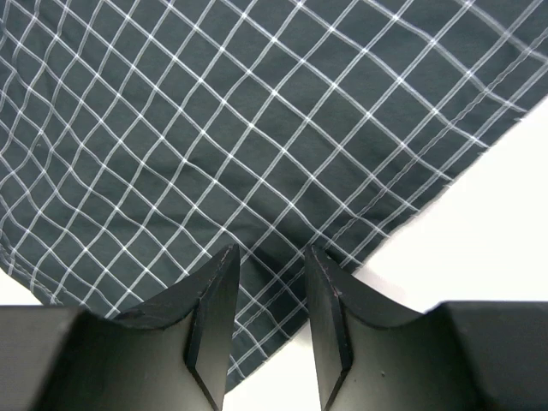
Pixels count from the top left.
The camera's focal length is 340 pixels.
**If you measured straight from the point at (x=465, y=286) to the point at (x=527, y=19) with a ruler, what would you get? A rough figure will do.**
I get 0.10 m.

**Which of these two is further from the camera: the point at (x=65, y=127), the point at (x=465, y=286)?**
The point at (x=65, y=127) is farther.

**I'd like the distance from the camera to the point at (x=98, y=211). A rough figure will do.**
It's 0.18 m away.

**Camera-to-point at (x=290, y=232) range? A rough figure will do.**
0.15 m.

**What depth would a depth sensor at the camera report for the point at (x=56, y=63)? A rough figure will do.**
It's about 0.18 m away.

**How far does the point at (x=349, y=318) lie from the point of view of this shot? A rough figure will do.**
I'd estimate 0.07 m.

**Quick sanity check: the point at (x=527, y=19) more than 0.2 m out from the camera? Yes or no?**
No

